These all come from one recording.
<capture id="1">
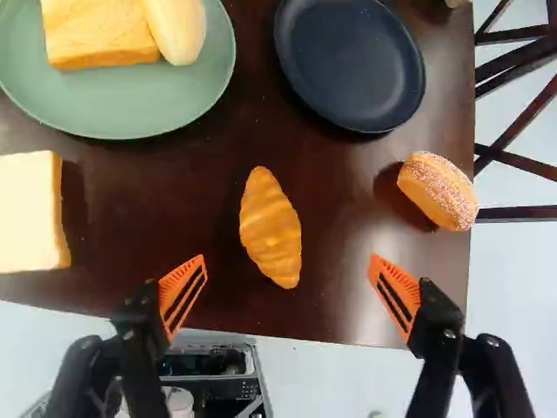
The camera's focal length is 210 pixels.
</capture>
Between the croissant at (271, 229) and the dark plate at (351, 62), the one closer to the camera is the croissant.
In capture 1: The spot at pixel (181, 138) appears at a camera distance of 0.25 m.
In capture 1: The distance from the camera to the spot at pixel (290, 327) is 0.26 m.
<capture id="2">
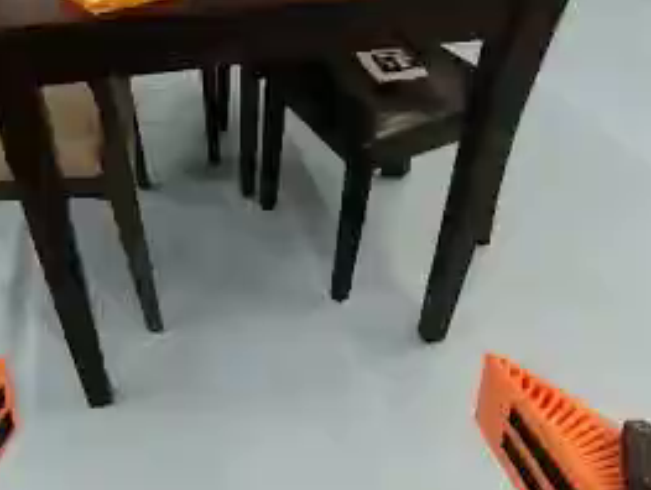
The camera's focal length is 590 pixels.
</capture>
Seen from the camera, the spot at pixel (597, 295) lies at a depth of 1.48 m.
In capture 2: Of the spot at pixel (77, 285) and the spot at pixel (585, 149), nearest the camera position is the spot at pixel (77, 285).
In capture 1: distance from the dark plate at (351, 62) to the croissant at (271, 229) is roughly 0.30 m
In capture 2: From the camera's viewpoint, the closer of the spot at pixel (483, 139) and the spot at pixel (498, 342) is the spot at pixel (483, 139).
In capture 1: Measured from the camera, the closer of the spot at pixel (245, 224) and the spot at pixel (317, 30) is the spot at pixel (245, 224).
